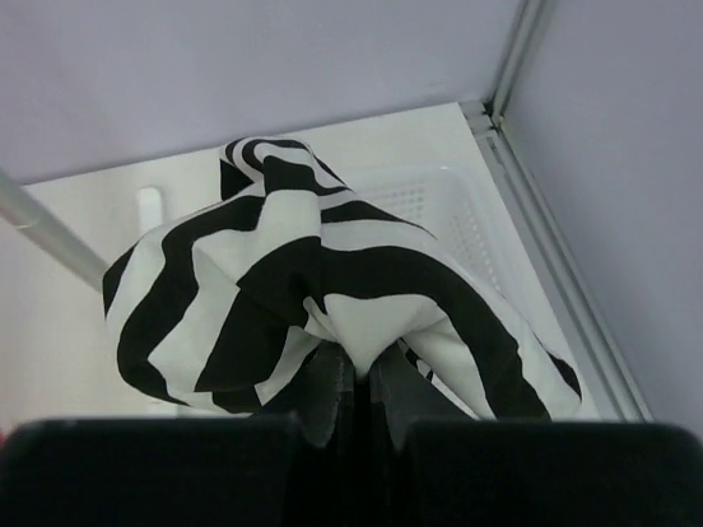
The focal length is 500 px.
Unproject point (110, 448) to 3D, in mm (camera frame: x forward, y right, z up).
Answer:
(34, -16, -12)

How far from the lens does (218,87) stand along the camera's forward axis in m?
0.62

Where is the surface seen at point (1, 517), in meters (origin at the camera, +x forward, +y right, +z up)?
(0.031, -0.022, -0.016)

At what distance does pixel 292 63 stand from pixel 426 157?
0.22 m

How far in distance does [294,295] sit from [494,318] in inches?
2.11

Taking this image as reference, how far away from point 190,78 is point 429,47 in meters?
0.30

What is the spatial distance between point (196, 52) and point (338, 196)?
1.650 feet

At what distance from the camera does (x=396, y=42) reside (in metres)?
0.63

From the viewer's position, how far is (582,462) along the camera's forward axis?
0.105 feet

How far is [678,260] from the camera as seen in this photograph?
1.564 ft

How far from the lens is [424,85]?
712 millimetres

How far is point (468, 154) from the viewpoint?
69.6cm

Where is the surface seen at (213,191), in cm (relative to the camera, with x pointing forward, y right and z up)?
(66.9, -18.3, 9.6)

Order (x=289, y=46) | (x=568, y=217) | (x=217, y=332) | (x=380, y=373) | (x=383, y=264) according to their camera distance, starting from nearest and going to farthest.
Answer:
1. (x=380, y=373)
2. (x=383, y=264)
3. (x=217, y=332)
4. (x=289, y=46)
5. (x=568, y=217)

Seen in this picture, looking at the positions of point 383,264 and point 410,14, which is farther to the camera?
point 410,14

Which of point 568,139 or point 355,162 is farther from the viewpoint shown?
point 355,162

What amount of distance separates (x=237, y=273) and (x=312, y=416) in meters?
0.07

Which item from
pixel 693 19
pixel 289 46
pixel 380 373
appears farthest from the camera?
pixel 289 46

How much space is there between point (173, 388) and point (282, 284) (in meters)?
0.06

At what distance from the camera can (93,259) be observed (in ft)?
1.38

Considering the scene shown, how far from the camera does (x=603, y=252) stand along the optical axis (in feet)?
1.94

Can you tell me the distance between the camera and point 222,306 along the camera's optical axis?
15.0 centimetres

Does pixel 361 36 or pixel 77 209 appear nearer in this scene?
pixel 361 36
